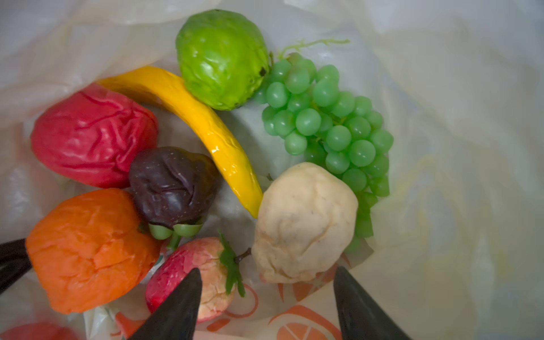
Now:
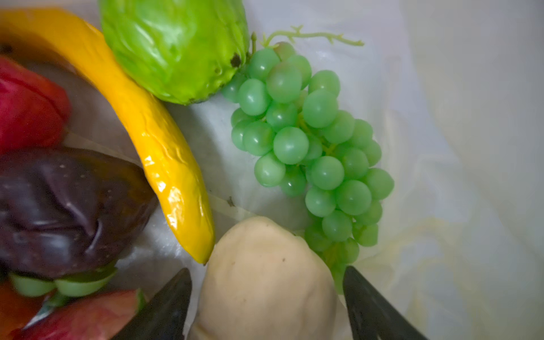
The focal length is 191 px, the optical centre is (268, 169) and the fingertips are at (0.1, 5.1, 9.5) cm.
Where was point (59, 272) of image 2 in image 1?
[176, 218]
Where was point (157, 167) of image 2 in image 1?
[221, 153]
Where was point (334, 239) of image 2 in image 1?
[353, 190]
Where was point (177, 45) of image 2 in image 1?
[227, 69]
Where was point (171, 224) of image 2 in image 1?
[234, 190]
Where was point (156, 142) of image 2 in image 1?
[218, 136]
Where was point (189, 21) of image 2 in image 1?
[233, 53]
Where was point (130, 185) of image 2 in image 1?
[206, 165]
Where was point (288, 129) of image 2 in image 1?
[305, 110]
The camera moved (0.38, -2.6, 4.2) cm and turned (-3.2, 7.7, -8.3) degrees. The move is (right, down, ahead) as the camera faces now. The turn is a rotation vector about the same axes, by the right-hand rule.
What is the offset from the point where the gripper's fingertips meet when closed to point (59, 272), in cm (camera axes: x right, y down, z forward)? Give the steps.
In image 1: (176, 218)
Lens distortion: small
Corrected for the turn = (176, 218) rotated by (3.2, -7.7, 8.3) degrees = (137, 194)
Disparity in x = 137 - 59 = 78 px
Pixels from centre = 137 - 268 = -131 px
Depth = (focal length · move right - pixels from centre · move ahead) / disparity = (191 · 0.38 - (-131) · 4.2) / 78 = (72.58 - (-550.2)) / 78 = 622.78 / 78 = 8.0 cm
Right of the camera ≈ -8.8 cm
Down from the camera ≈ 4.0 cm
From the fingertips = (right, down, depth) - fingertips = (-8.8, 4.0, 8.0) - (0.1, 5.1, 9.5) = (-8.9, -1.1, -1.5) cm
If I closed now, would that point be between the fingertips? no
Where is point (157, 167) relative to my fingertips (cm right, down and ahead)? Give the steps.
In image 1: (221, 153)
Lens distortion: small
Corrected for the turn = (221, 153) rotated by (3.2, -7.7, 8.3) degrees = (196, 132)
Disparity in x = 196 - 157 = 39 px
Pixels from centre = 196 - 268 = -72 px
Depth = (focal length · move right - pixels from centre · move ahead) / disparity = (191 · 0.38 - (-72) · 4.2) / 39 = (72.58 - (-302.4)) / 39 = 374.98 / 39 = 9.6 cm
Right of the camera = (x - centre x) · depth / focal length = (157 - 268) · 9.6 / 191 = -5.6 cm
Down from the camera = (y - centre y) · depth / focal length = (167 - 169) · 9.6 / 191 = -0.1 cm
From the fingertips = (right, down, depth) - fingertips = (-5.6, -0.1, 9.6) - (0.1, 5.1, 9.5) = (-5.7, -5.2, 0.1) cm
If I closed now, would that point be between the fingertips? no
